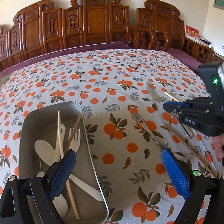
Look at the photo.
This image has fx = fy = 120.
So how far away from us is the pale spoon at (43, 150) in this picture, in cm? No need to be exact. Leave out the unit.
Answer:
18
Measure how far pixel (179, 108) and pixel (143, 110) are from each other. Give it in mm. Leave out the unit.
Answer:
90
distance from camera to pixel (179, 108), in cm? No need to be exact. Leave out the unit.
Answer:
20
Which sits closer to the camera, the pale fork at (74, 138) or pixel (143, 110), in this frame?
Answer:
pale fork at (74, 138)
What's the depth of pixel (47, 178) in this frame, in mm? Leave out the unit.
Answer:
68
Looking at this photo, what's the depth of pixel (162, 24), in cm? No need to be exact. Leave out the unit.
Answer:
103
